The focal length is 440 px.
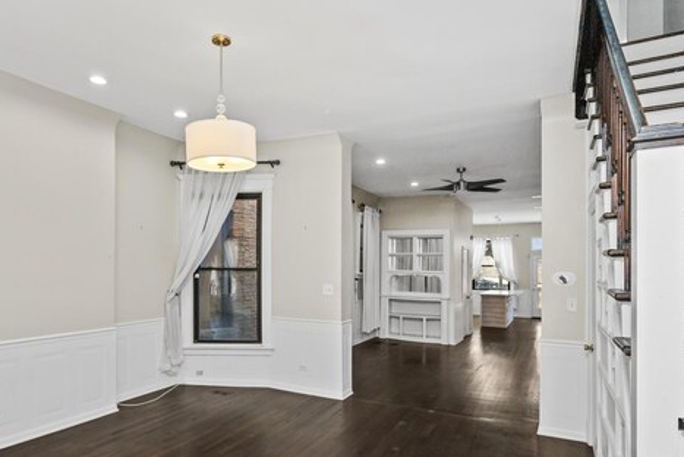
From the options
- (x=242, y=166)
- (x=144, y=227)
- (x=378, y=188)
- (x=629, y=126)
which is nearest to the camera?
(x=629, y=126)

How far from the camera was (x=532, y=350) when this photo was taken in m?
7.83

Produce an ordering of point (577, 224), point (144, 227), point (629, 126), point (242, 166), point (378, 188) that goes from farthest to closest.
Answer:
1. point (378, 188)
2. point (144, 227)
3. point (577, 224)
4. point (242, 166)
5. point (629, 126)

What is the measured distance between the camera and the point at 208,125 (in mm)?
2834

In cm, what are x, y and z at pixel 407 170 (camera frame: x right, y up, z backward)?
(97, 86, -674)

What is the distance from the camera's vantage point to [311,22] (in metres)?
2.75

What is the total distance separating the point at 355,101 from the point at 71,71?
234 cm

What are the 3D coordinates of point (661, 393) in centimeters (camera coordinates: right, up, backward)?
(109, -57, -156)

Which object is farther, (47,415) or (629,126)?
(47,415)

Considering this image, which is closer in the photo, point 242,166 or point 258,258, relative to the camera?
point 242,166

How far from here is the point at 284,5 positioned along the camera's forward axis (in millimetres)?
2556

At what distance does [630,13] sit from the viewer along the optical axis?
196 inches

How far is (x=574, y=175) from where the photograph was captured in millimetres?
3883

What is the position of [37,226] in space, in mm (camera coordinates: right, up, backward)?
(-2582, 18, -3499)

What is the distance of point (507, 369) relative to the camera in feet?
20.7

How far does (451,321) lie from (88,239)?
6.43m

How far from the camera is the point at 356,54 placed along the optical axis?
10.4 ft

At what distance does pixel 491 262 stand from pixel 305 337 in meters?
10.0

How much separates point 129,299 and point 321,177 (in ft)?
8.10

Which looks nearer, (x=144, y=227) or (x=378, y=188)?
(x=144, y=227)

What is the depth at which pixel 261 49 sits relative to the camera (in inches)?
120

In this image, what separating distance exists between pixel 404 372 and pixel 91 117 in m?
4.85

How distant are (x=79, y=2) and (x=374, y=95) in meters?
2.30
